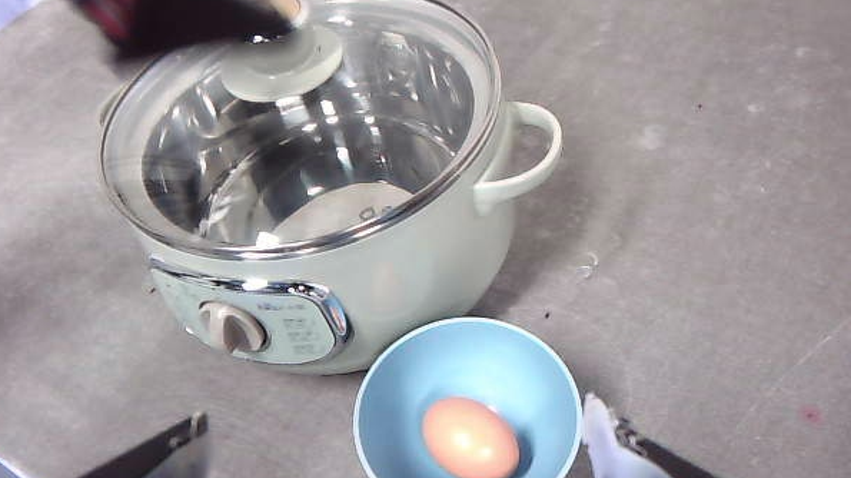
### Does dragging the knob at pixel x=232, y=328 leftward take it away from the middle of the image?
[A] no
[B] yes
B

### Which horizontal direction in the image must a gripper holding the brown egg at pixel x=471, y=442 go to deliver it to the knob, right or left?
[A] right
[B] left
B

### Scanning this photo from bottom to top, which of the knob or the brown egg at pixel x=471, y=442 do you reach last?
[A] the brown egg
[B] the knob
B

